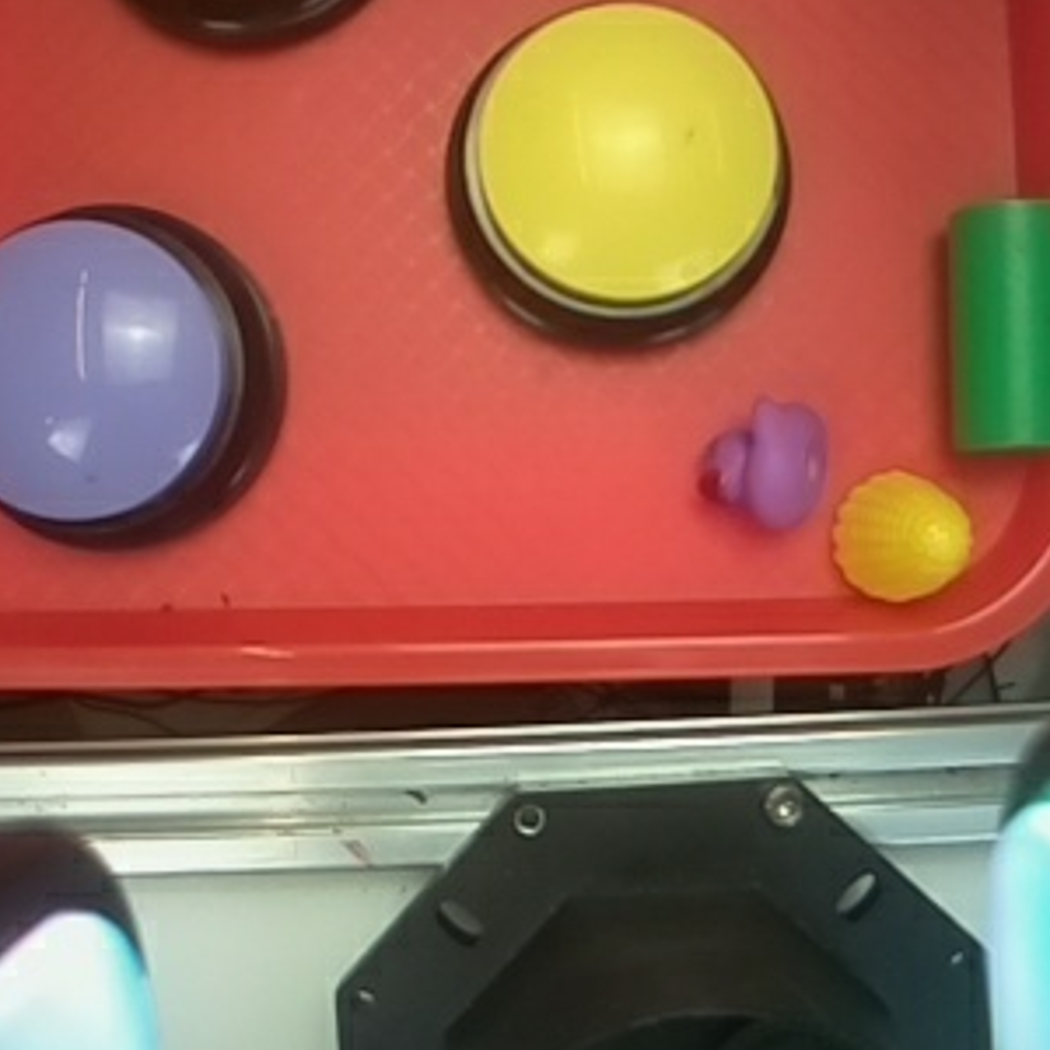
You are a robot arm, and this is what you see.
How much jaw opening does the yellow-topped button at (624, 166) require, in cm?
Approx. 7.5 cm.
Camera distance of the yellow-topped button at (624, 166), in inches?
Approx. 10.7 in.
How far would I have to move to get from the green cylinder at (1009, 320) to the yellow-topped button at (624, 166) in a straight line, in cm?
Approx. 10.1 cm.
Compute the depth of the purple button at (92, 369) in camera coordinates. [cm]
Approx. 26.7 cm.
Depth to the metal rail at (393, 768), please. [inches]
Approx. 11.4 in.
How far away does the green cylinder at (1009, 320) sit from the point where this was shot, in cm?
Approx. 28.1 cm.
